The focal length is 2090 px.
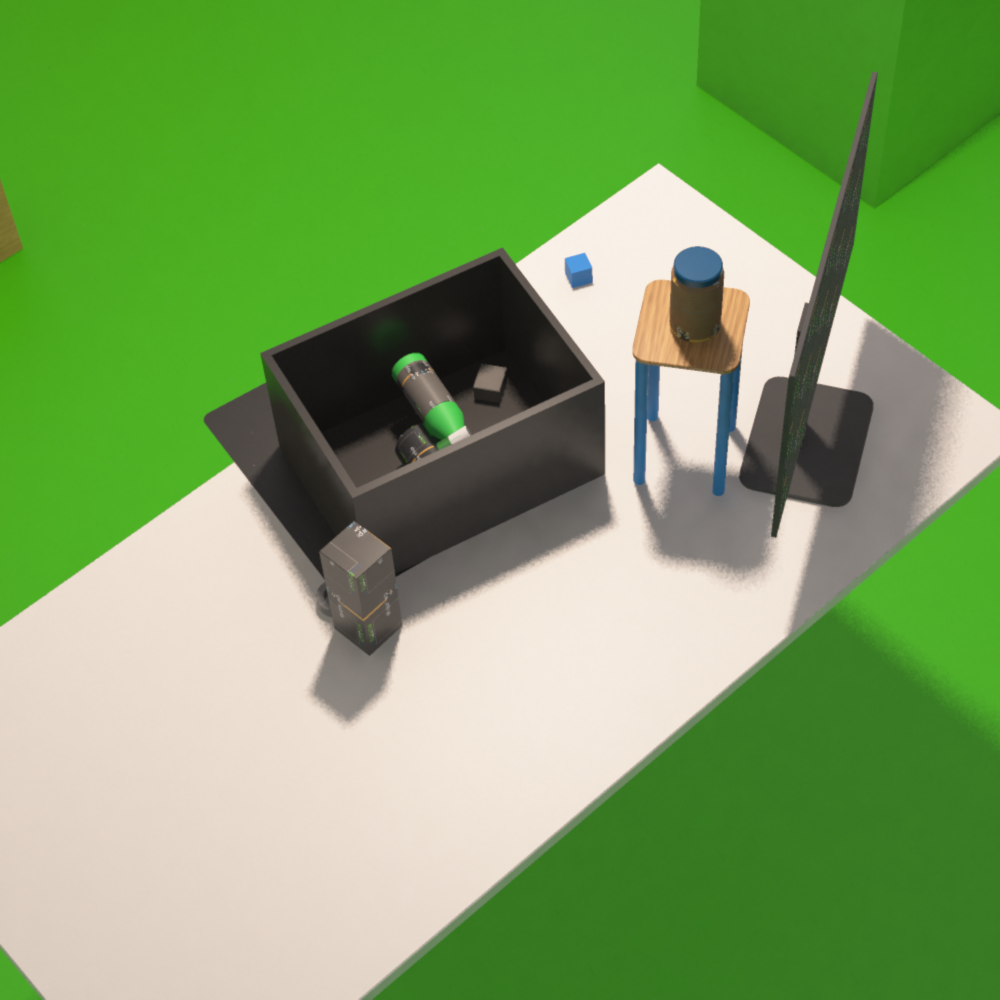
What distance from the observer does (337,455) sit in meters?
3.17

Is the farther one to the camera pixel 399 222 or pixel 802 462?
pixel 399 222

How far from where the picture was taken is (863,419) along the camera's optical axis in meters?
3.16

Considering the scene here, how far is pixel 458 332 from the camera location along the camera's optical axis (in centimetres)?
319.0

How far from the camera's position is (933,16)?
168.59 inches

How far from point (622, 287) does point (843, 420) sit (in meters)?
0.43

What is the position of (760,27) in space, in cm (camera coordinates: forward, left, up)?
(457.2, -57.0, 103.3)

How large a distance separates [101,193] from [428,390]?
1941 mm

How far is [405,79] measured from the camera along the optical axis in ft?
16.22

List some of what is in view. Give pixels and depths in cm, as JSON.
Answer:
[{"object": "monitor", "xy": [832, 405], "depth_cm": 318.2}, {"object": "block", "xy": [490, 383], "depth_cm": 320.4}]

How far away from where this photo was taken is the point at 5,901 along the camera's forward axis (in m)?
2.76

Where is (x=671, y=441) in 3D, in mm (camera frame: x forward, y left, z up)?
(3166, -260, 89)

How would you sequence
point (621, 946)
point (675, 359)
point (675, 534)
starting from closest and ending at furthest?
point (675, 359)
point (675, 534)
point (621, 946)

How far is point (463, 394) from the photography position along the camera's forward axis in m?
3.23

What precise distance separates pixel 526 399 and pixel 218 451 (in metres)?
1.26

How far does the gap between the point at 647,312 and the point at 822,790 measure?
48.67 inches

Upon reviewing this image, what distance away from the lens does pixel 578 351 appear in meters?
2.99

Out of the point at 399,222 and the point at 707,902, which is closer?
the point at 707,902
